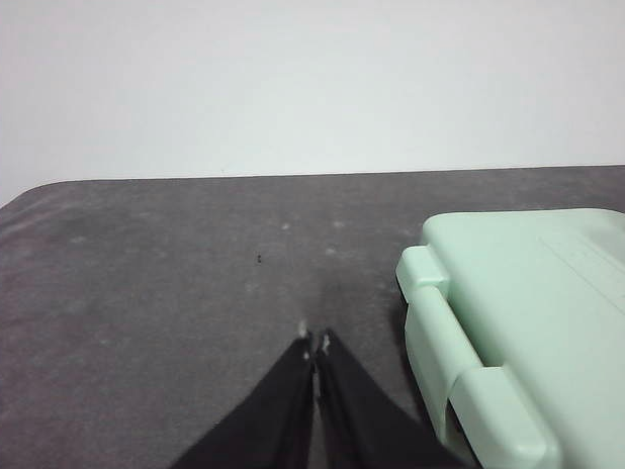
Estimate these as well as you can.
What's the depth of pixel (289,94) in this frame? (in meters) No need to be exact. Digits only. Answer: 0.68
What's the depth of pixel (364,49) in this frame? (in meters) No need to be exact. Digits only. Answer: 0.66
What's the depth of pixel (135,77) in this frame? (in meters) No need to be exact. Digits only. Answer: 0.66
